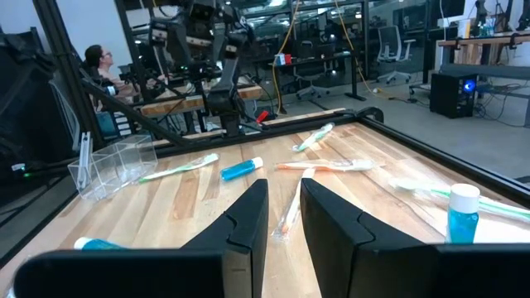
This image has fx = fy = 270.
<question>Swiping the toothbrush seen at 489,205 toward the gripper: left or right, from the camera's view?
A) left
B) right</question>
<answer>A)</answer>
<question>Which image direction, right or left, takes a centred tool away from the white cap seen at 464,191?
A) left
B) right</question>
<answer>A)</answer>
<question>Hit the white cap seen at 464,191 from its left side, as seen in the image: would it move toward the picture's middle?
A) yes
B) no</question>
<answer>B)</answer>
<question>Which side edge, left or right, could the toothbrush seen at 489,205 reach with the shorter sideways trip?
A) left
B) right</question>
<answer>B)</answer>
